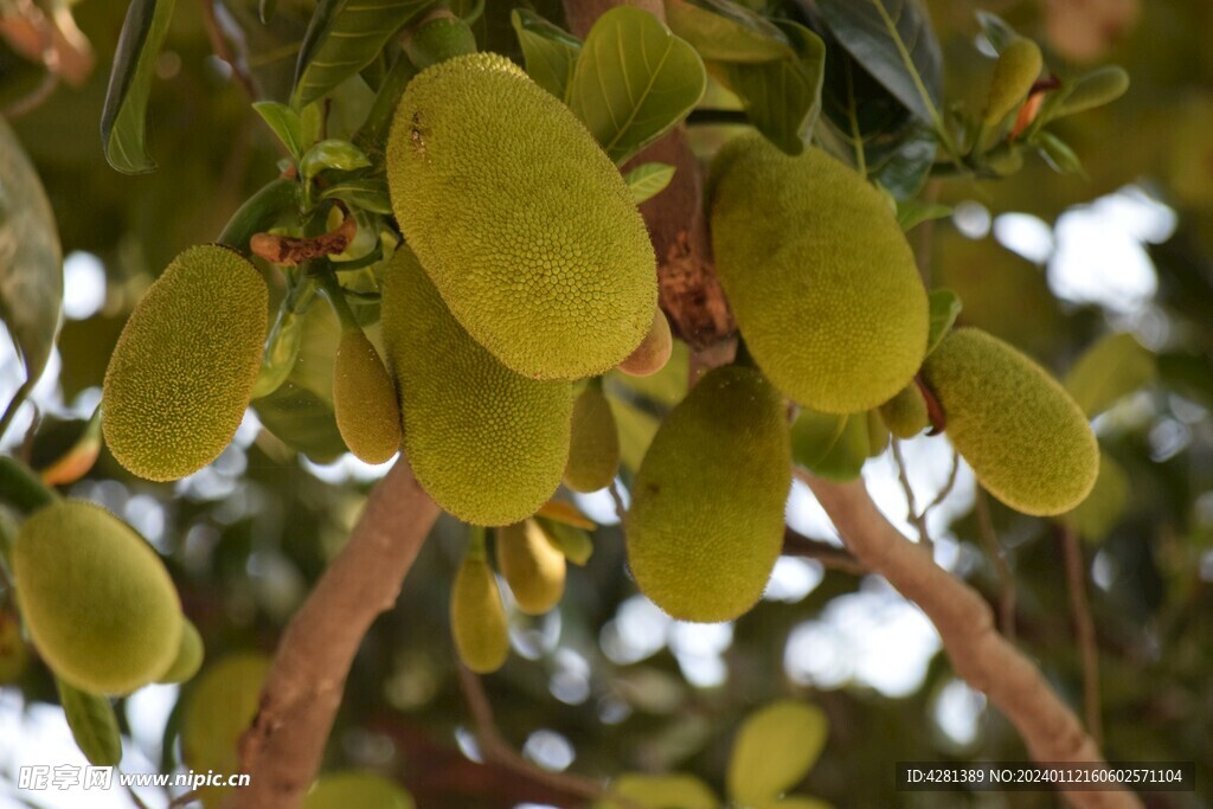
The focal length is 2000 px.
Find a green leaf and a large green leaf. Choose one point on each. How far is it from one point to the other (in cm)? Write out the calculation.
Green leaf: pixel (782, 89), depth ≈ 150.6 cm
Large green leaf: pixel (546, 51), depth ≈ 137.4 cm
Gap across the image ≈ 17.4 cm
Depth gap = 150.6 − 137.4 = 13.2 cm
Total distance = √(gap across the image² + depth gap²) = √(17.4² + 13.2²) = 21.8 cm
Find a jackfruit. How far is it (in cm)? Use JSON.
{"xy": [520, 218], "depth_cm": 112.1}
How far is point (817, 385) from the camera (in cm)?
139.6
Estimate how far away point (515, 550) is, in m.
1.655
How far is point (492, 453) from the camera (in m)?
1.222
